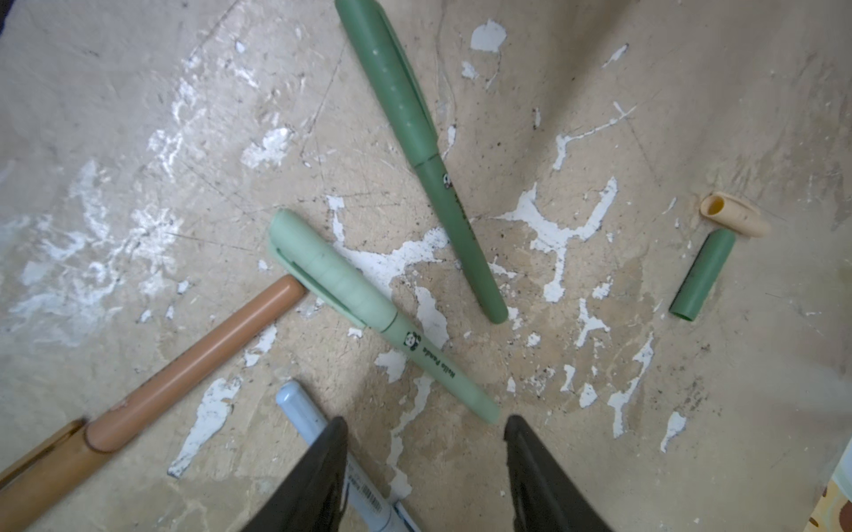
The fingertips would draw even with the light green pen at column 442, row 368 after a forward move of 1.6 inches.
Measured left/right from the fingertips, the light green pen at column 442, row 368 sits 0.4 inches right.
